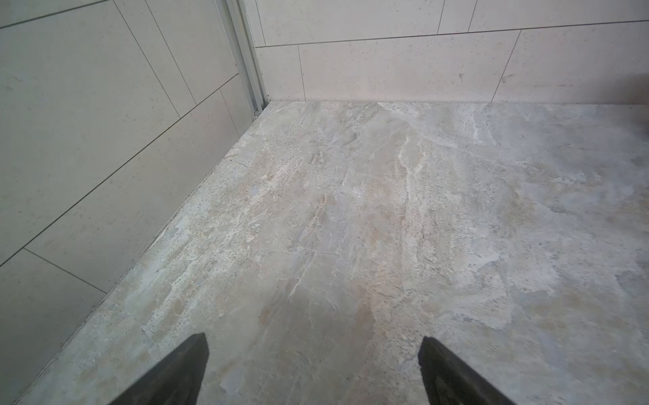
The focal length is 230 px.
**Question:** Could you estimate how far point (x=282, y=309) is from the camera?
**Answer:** From the viewpoint of this photo, point (x=282, y=309) is 17.3 centimetres away.

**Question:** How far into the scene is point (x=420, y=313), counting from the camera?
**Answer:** Seen from the camera, point (x=420, y=313) lies at a depth of 15.8 centimetres.

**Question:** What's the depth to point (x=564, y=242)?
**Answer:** The distance between the lens and point (x=564, y=242) is 17.5 centimetres.

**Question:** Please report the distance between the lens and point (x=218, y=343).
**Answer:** Measured from the camera, point (x=218, y=343) is 16.3 centimetres away.

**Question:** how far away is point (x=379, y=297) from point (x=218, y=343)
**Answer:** A straight line from point (x=218, y=343) to point (x=379, y=297) would be 12.0 centimetres long.

